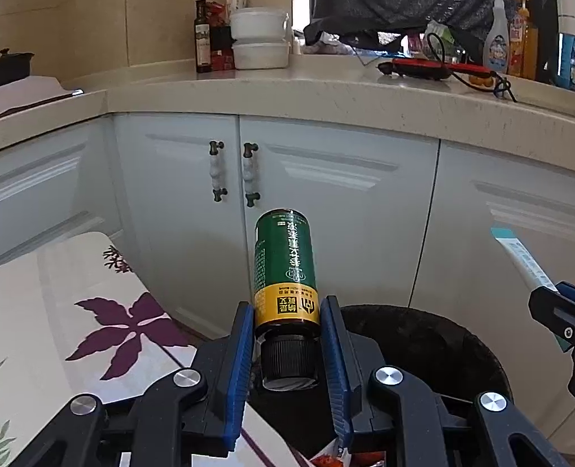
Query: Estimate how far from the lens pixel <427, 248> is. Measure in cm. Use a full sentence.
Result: The distance between the lens and pixel <427, 248> is 50.5 cm.
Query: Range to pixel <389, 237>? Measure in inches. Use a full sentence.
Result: The camera is separated from pixel <389, 237> by 21.0 in.
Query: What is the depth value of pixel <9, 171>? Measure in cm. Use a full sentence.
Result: From the viewpoint of this photo, pixel <9, 171> is 54.2 cm away.
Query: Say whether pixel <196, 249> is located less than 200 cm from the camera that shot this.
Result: Yep
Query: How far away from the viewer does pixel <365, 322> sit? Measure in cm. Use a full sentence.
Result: The z-distance from the camera to pixel <365, 322> is 41.0 cm.
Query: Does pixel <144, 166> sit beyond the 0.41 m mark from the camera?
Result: Yep
